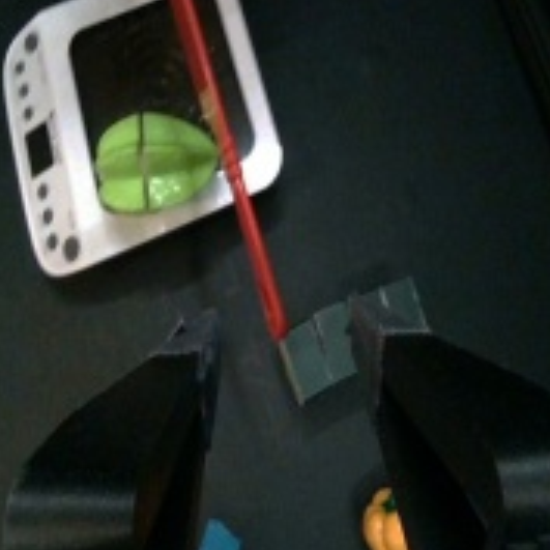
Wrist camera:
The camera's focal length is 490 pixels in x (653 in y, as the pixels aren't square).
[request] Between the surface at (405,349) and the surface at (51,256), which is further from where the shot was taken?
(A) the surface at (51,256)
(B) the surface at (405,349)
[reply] A
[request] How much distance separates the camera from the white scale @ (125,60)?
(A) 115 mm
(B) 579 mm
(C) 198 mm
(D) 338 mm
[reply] D
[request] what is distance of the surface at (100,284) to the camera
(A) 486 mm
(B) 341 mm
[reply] B
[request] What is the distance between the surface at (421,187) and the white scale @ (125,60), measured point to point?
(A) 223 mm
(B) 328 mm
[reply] A
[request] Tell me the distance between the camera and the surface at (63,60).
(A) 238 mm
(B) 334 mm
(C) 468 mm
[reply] B
